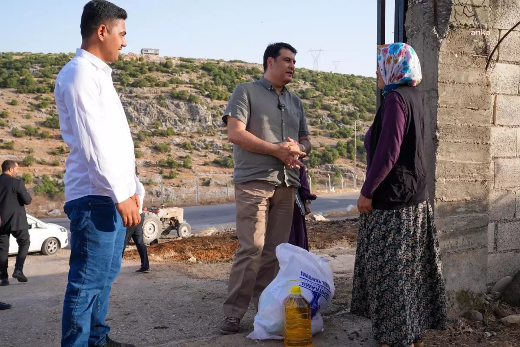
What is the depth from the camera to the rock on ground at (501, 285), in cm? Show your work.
Edge pixels: (491, 290), (512, 277)
Actual size across the line of sight: about 23.2 cm
Apparent size = sqrt((512 - 491)^2 + (290 - 277)^2) = 25 px
Focal length: about 500 px
Distance = focal length * actual size / apparent size = 500 * 23.2 / 25 = 464.0 cm
